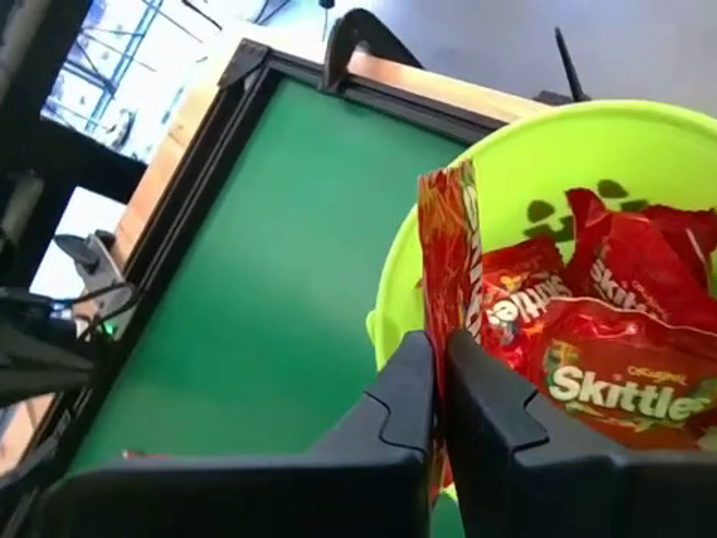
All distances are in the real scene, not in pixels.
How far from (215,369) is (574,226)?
344 millimetres

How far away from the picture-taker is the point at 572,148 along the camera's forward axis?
186mm

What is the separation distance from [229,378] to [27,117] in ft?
1.82

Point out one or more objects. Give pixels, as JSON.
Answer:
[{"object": "red packet", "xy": [450, 254]}]

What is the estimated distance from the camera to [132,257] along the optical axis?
57.7 centimetres

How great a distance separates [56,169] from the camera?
2.481 ft

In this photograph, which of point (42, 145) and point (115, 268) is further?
point (42, 145)

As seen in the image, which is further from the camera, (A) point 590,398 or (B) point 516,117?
(B) point 516,117

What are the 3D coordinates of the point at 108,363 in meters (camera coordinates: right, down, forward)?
(-0.271, 0.104, 0.547)

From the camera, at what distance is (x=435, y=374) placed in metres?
0.08

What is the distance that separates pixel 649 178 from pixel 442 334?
0.451 feet

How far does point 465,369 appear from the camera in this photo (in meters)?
0.08

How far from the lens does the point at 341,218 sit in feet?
1.31

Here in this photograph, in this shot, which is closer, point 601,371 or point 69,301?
point 601,371

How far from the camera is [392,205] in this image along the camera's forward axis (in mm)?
368

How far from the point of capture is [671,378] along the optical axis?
158 mm

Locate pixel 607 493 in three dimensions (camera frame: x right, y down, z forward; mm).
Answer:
(20, 18, 37)

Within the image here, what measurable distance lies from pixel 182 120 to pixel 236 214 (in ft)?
0.69
